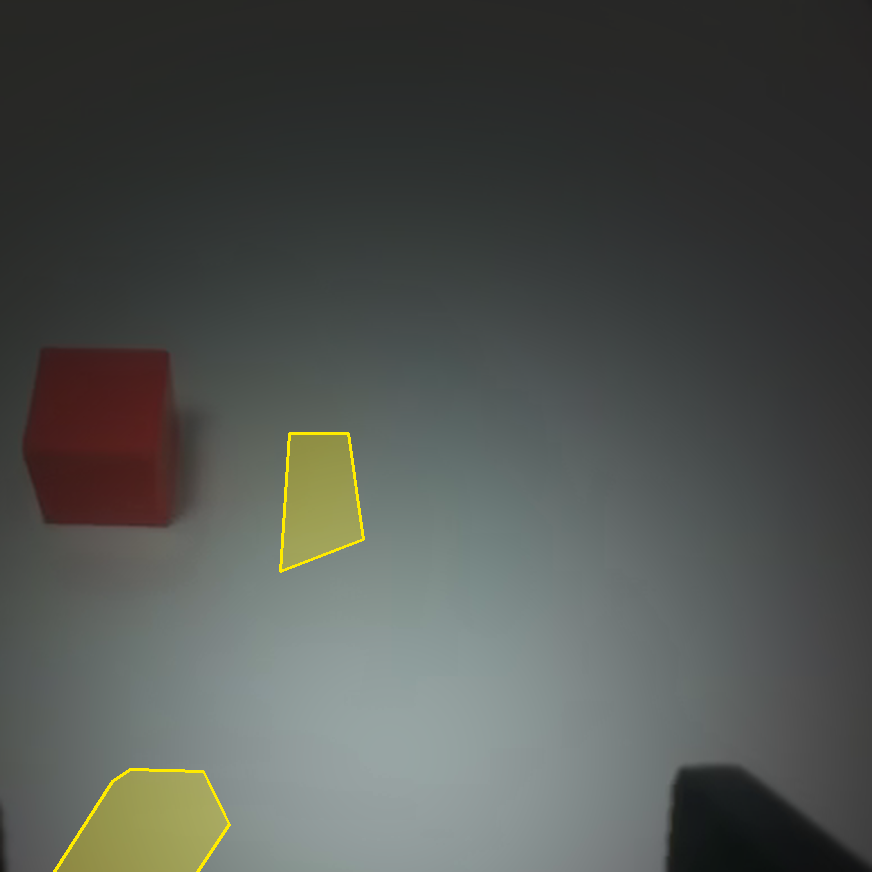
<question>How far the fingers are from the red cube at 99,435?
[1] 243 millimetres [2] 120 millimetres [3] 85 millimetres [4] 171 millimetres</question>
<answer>4</answer>
